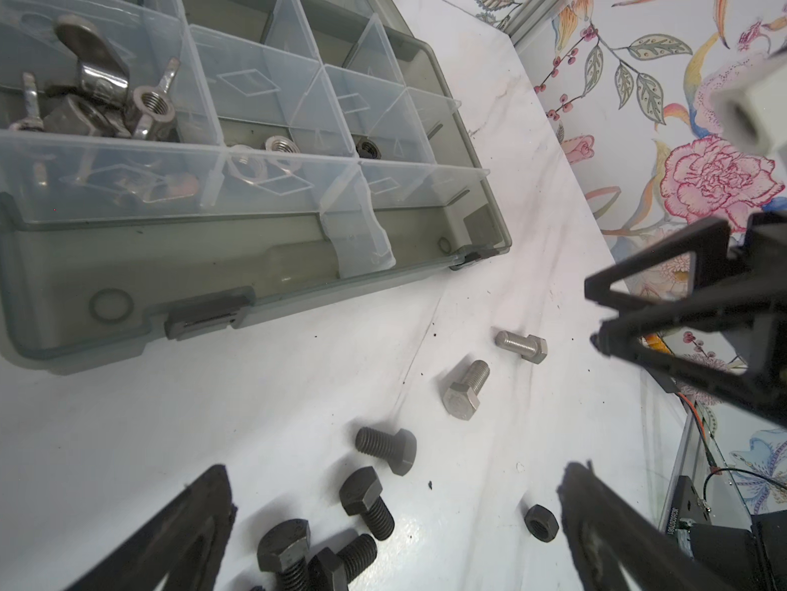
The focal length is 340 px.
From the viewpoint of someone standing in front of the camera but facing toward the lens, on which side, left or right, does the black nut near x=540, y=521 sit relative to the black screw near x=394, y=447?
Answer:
Left.
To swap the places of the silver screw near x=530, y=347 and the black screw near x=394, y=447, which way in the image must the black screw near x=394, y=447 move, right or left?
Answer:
Right.
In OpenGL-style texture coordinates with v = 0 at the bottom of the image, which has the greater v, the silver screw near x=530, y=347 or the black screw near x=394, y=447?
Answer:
The silver screw.
